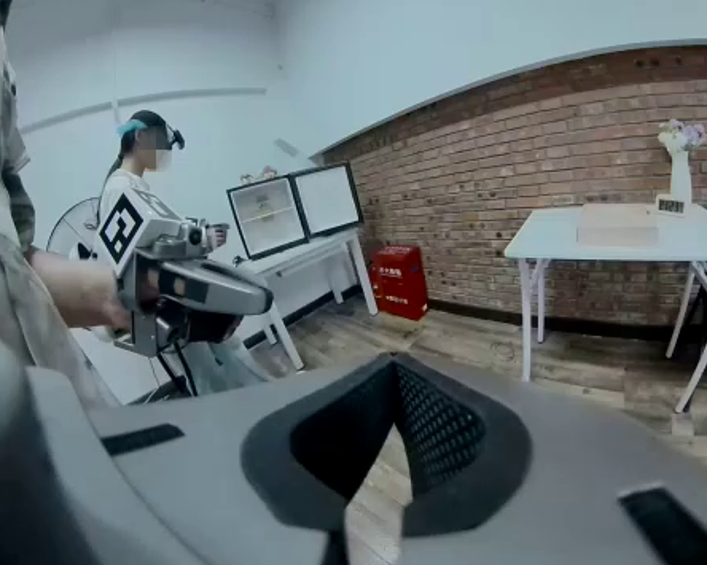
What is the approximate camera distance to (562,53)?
1.503 ft

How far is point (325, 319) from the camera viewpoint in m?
2.316

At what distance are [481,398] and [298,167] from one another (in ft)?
8.040

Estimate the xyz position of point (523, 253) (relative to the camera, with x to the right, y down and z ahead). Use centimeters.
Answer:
(52.2, -7.3, 63.1)

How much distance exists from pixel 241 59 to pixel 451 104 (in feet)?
6.653

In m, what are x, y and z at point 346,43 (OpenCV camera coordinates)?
(-0.120, -1.643, 1.198)

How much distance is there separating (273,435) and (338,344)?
74.49 inches

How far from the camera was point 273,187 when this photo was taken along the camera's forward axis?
5.401 feet

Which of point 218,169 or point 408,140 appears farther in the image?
point 218,169

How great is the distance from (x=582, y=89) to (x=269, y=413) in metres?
1.405

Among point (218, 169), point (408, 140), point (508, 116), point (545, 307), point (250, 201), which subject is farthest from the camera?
point (218, 169)

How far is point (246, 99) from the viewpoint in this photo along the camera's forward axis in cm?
175.4

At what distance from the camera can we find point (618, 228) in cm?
41.5

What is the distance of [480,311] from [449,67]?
153.1cm

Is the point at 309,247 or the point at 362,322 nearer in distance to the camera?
the point at 309,247

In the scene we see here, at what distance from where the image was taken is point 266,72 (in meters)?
1.762

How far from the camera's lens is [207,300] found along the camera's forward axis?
0.215m

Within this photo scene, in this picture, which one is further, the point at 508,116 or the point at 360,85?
the point at 360,85

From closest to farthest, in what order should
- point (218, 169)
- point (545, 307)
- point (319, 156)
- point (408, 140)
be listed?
point (545, 307), point (408, 140), point (218, 169), point (319, 156)

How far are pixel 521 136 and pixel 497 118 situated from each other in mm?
160

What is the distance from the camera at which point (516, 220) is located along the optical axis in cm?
109.4

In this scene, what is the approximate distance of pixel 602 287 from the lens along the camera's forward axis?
88.1cm

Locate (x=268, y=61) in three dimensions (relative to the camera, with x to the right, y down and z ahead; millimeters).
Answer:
(-935, -2084, 1731)
